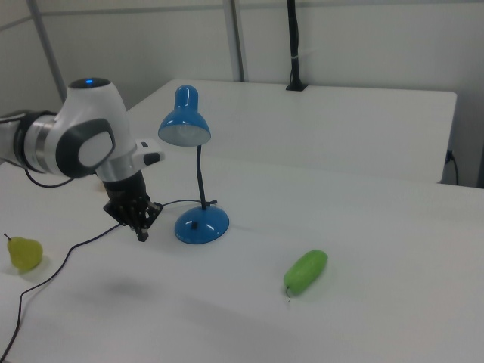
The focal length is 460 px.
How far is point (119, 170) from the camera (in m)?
0.828
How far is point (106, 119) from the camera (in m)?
0.767
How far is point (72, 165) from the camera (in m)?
0.718
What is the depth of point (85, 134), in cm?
72.1
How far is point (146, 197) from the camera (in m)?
0.907
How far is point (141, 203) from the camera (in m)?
0.898
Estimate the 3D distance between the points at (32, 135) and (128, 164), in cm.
16.9
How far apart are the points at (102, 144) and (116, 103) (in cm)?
8.1
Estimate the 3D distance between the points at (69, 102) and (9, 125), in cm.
10.4
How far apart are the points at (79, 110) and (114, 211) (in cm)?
27.1
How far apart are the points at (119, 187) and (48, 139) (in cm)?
17.7
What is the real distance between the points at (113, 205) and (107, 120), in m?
0.229
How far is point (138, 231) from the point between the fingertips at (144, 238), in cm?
3.2
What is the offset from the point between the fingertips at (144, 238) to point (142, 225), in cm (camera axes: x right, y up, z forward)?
0.5, 3.1, -3.7
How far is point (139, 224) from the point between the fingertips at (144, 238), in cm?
5.6
